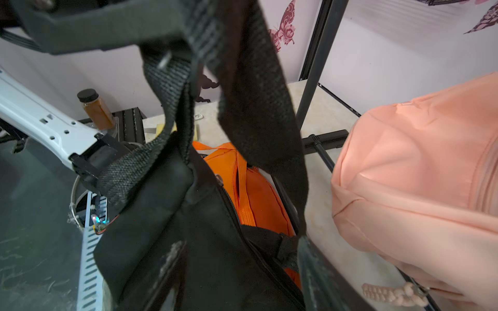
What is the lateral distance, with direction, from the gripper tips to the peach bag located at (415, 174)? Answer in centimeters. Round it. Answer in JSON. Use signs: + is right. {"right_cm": 18}
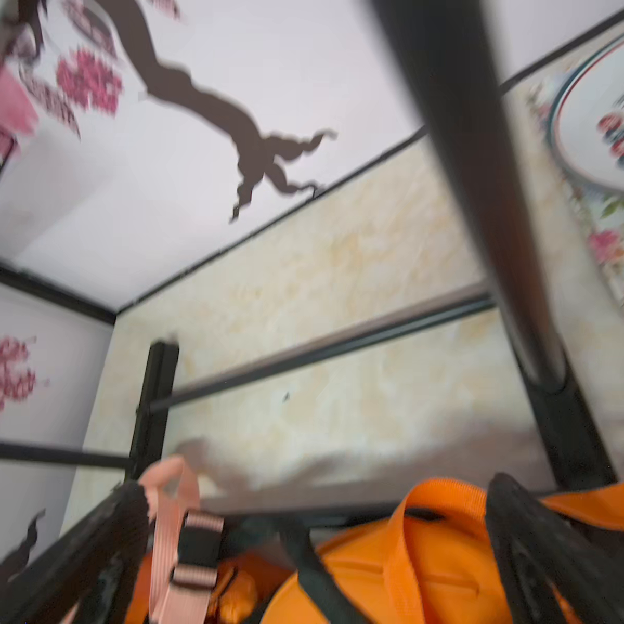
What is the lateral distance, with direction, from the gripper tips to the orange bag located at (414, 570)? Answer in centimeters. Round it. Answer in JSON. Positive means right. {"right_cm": 6}
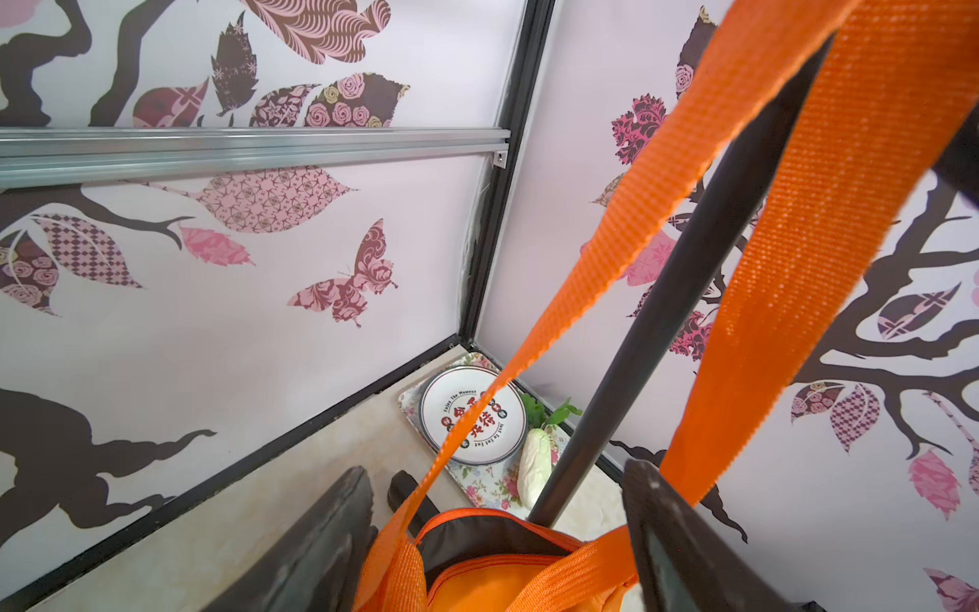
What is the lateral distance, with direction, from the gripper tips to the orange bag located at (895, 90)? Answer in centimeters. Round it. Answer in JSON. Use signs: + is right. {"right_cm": 9}
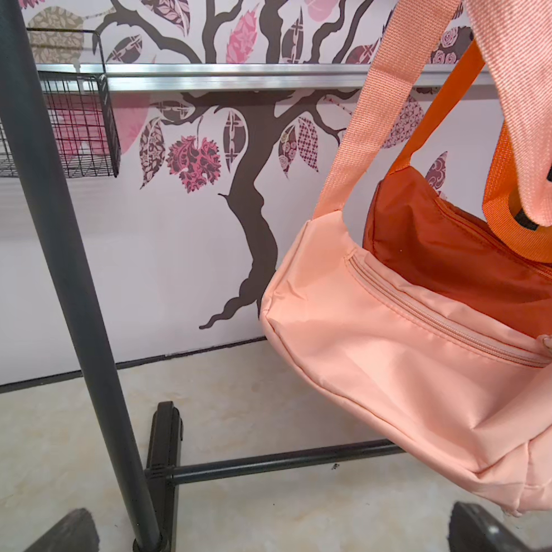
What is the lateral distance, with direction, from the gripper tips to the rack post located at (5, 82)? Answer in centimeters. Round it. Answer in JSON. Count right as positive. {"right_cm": -12}
